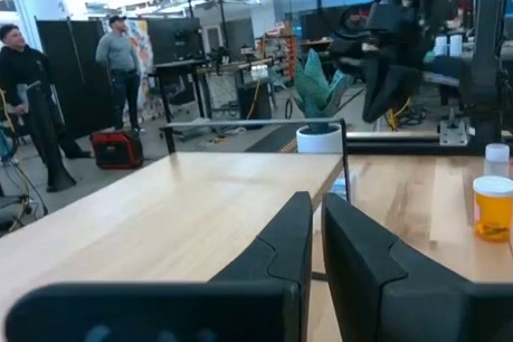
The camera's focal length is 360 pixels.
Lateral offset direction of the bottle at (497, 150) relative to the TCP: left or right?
Right
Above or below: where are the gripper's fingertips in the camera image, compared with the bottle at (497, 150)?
Below
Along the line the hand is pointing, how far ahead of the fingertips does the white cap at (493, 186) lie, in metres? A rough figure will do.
0.23 m
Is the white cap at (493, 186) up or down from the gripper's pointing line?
Down
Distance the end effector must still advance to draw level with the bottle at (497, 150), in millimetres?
333 mm
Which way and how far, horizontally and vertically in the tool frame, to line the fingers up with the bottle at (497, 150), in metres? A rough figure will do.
Right 0.26 m, down 0.11 m
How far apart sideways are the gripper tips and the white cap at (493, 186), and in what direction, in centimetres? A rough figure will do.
Right 20 cm
